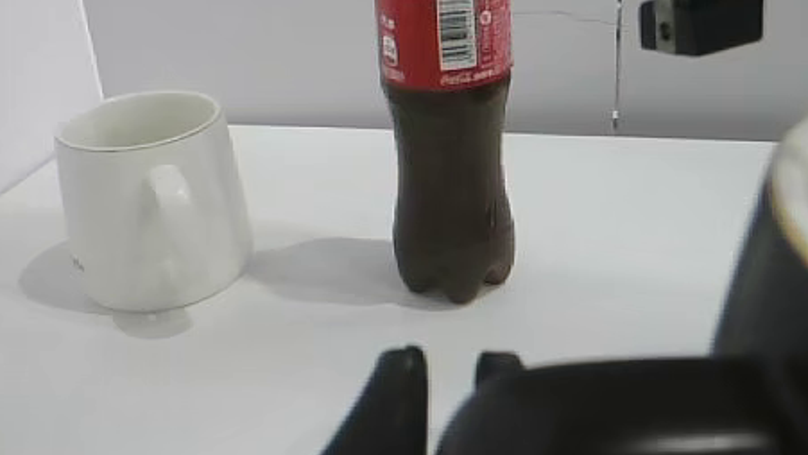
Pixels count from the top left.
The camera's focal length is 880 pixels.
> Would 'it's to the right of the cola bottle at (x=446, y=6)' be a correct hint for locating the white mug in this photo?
no
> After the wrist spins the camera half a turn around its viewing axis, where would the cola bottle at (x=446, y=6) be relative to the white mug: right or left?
left
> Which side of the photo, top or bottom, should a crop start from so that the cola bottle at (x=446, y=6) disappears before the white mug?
top
